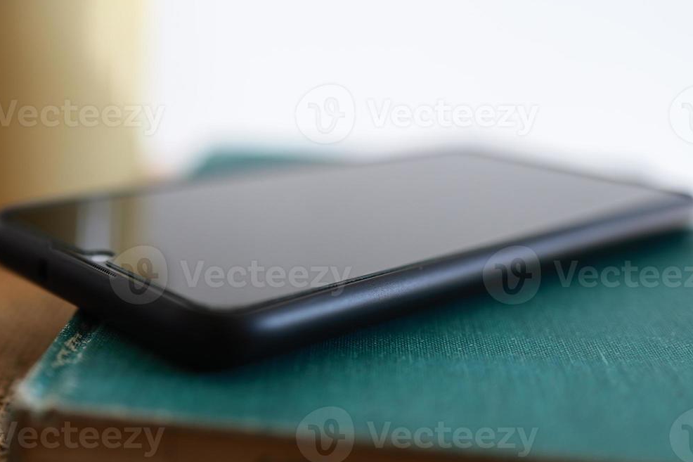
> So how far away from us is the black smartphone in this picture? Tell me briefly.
Depth: 25.8 cm.
